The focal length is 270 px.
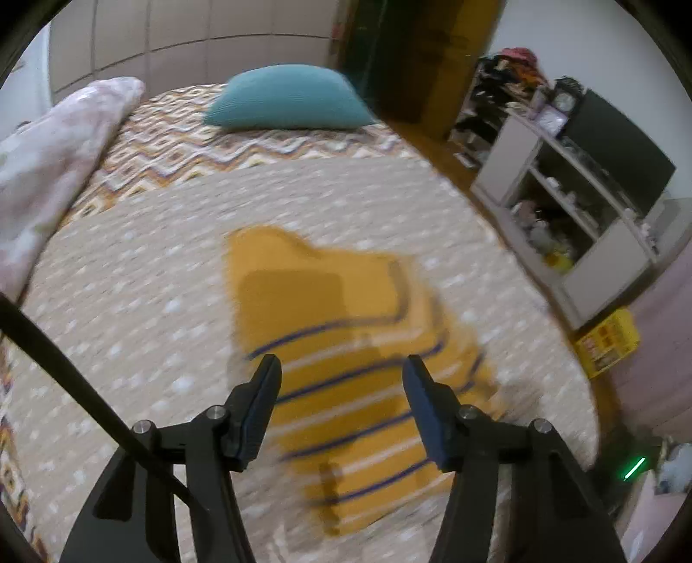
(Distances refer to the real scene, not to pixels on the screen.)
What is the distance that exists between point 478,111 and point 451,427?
2370 millimetres

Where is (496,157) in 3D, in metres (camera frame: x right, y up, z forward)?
(0.995, 0.858, 1.355)

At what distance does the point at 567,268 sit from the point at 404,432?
161.9 cm

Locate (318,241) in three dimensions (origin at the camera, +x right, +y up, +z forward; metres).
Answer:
(-0.032, 0.066, 0.350)

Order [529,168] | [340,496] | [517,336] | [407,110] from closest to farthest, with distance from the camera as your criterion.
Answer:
[340,496] < [517,336] < [529,168] < [407,110]

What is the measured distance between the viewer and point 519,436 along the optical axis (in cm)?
6.3

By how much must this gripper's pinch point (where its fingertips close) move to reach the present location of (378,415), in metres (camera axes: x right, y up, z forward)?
(0.027, -0.059, 0.052)

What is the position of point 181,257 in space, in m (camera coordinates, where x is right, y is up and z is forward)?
(-0.210, 0.043, 0.297)

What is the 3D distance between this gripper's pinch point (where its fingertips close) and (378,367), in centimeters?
8.3

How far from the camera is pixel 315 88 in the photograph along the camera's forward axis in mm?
506

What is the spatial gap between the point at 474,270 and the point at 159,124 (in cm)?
92.6

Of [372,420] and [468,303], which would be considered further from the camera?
[468,303]

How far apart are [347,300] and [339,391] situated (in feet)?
0.275

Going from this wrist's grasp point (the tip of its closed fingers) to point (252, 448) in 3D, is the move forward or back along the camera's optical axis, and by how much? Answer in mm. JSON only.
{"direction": "back", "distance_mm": 61}

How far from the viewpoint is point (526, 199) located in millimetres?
1380

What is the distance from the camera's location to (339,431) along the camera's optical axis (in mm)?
173

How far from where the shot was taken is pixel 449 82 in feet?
5.831

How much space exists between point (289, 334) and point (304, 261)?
0.083 meters

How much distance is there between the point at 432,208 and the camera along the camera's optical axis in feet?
1.467

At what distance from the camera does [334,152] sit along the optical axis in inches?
20.55

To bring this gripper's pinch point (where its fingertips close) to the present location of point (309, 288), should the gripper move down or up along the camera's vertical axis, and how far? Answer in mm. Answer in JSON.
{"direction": "up", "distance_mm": 36}

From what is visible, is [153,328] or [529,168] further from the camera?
[529,168]

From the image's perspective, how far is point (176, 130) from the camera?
1.741ft

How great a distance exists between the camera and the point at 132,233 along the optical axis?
30.3 cm

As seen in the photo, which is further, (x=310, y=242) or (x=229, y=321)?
(x=310, y=242)

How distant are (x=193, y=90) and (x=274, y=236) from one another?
3.516 ft

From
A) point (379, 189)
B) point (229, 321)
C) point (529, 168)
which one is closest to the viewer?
point (229, 321)
